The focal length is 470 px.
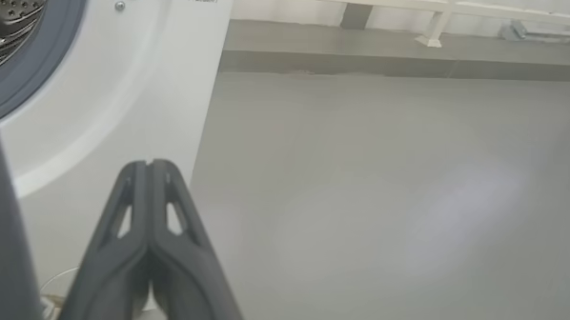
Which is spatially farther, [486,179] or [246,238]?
[486,179]

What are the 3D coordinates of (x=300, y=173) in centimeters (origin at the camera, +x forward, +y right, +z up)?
(99.0, 2.7, -2.6)

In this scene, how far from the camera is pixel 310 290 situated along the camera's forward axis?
0.766 m

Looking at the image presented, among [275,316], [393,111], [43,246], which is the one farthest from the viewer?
[393,111]

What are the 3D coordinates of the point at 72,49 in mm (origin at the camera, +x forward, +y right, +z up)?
(354, -170, 88)

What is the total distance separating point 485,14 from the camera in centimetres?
163.3

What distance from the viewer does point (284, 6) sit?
4.750 ft

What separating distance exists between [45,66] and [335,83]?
1.089 meters

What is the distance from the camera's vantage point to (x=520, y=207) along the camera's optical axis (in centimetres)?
113.1

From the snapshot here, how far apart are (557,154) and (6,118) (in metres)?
1.369

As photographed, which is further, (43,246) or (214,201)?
(214,201)

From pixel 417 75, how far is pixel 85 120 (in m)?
1.298

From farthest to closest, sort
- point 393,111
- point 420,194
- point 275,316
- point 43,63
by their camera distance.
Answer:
point 393,111 > point 420,194 > point 275,316 > point 43,63

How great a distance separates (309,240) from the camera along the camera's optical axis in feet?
2.785

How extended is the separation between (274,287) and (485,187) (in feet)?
2.004

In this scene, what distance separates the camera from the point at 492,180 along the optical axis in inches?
46.68

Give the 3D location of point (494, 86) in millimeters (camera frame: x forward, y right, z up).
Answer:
(1687, 647, 242)

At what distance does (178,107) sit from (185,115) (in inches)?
0.52

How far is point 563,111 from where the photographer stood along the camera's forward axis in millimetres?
1647

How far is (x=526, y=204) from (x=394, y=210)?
334 millimetres

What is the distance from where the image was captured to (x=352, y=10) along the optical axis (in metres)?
1.531

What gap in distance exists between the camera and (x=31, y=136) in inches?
15.25

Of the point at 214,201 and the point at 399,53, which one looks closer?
the point at 214,201
